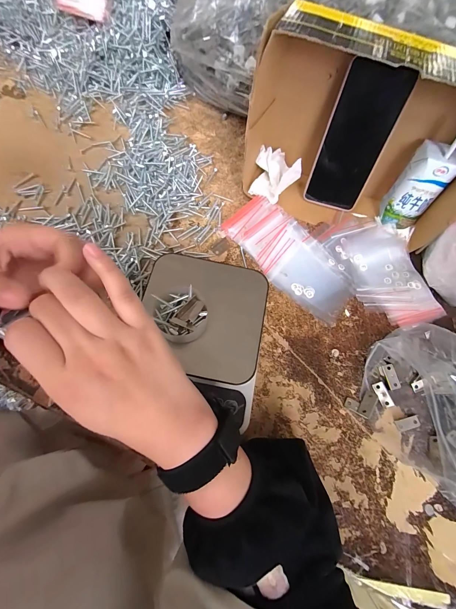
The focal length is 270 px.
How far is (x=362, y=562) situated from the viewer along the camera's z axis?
0.255 meters

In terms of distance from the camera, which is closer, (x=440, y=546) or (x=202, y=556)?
(x=202, y=556)

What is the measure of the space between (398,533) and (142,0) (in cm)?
80.8

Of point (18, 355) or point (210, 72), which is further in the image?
point (210, 72)

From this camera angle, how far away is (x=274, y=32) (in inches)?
10.35

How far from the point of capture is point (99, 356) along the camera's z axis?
6.27 inches

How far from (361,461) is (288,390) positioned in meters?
0.108

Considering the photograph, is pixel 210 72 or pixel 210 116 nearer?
pixel 210 72

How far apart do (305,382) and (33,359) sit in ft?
0.886

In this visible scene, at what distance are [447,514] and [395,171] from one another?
1.420ft

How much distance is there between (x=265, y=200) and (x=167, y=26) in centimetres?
36.1

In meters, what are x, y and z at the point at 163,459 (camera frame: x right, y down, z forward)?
(-0.044, 0.107, 0.185)

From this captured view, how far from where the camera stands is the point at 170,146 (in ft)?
1.446

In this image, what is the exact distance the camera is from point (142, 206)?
1.293 ft

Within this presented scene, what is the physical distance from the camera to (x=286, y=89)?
36.6 cm

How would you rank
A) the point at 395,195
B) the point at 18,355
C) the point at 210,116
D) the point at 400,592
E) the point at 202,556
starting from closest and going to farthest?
the point at 18,355, the point at 202,556, the point at 400,592, the point at 395,195, the point at 210,116

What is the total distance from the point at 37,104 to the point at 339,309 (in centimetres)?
56.5

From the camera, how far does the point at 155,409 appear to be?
0.177 meters

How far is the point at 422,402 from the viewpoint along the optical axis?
1.060 ft

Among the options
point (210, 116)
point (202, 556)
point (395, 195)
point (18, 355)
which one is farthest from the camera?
point (210, 116)

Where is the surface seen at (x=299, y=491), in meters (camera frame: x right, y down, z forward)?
(0.055, 0.142, 0.201)

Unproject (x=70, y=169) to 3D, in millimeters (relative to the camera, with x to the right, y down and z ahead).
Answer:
(-230, -196, 415)

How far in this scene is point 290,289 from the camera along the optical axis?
365mm
